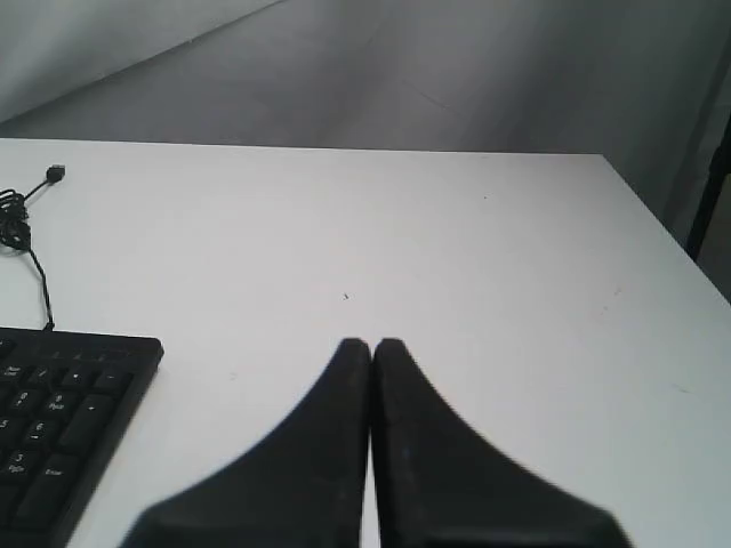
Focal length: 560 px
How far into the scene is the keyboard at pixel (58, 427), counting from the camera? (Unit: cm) 29.6 centimetres
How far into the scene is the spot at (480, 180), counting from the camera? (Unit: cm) 60.2 centimetres
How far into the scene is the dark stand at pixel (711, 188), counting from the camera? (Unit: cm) 86.4 centimetres
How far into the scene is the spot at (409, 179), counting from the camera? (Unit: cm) 60.0 centimetres
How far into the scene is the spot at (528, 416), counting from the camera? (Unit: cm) 33.5 centimetres
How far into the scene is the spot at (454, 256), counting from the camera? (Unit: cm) 47.7 centimetres
